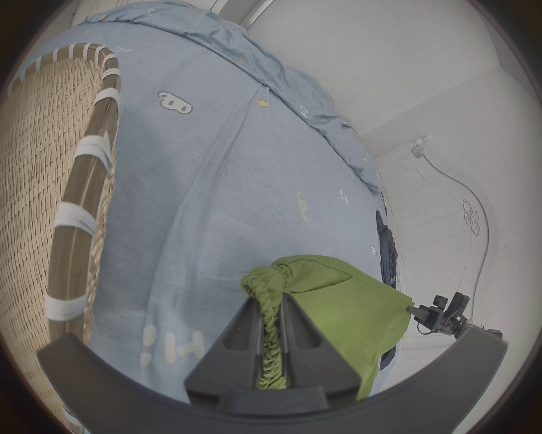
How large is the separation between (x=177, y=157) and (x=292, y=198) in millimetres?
160

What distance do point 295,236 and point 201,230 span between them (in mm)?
121

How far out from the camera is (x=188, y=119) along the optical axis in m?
0.14

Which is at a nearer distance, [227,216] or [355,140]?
[227,216]

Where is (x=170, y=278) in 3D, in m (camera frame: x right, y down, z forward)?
(-0.076, 0.046, 0.092)

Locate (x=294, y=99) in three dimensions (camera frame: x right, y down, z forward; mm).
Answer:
(69, -342, 350)

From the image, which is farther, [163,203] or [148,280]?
[163,203]

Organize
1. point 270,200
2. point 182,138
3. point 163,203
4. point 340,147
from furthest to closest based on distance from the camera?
point 340,147
point 270,200
point 182,138
point 163,203

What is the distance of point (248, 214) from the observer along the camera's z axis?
0.16 meters

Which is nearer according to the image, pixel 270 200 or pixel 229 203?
pixel 229 203

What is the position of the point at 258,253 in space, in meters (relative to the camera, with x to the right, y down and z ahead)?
(-0.013, 0.038, 0.151)

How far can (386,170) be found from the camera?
968 mm

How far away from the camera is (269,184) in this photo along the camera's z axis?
19.5cm

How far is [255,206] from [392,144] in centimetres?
155.8

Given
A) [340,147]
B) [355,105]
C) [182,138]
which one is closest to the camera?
[182,138]

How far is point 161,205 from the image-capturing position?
0.10 m

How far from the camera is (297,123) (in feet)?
1.12

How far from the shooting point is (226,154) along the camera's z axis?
0.538ft

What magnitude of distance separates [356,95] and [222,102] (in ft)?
4.96

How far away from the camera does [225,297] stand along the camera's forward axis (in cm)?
11.5

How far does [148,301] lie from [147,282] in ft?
0.04

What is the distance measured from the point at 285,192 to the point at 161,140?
16.8 centimetres

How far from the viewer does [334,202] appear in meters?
0.32
